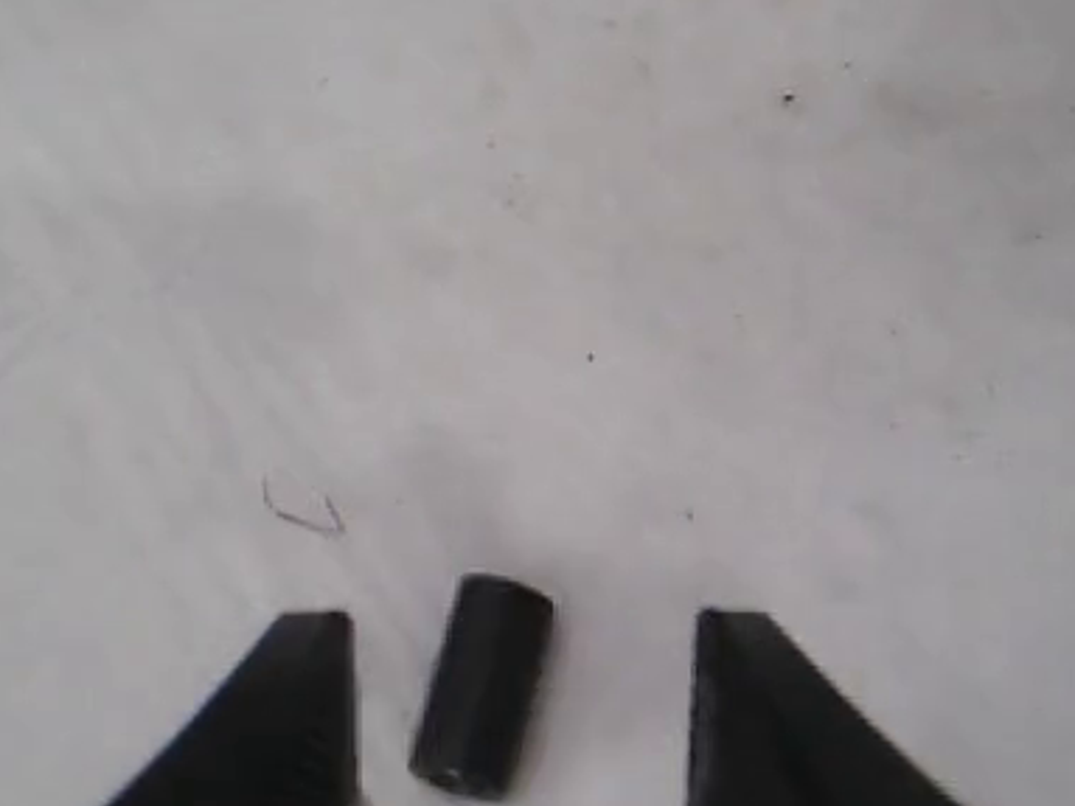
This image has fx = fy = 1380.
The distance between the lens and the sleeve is 232 millimeters.
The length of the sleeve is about 37 millimeters.
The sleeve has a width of 18 millimeters.
